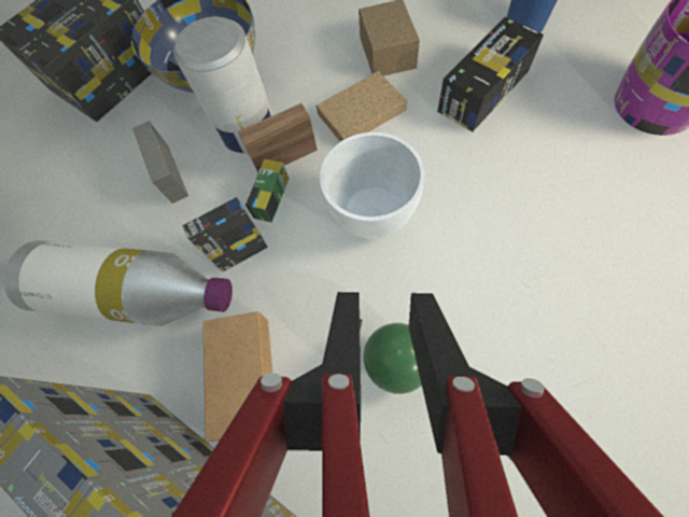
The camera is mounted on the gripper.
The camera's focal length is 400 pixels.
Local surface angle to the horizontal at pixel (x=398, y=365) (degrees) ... 21
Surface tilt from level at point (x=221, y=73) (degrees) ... 90
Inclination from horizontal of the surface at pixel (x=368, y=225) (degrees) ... 88
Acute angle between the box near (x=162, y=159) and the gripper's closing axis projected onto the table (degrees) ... 62
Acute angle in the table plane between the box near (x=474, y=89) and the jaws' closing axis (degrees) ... 50
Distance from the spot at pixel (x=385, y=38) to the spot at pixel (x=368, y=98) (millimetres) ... 71
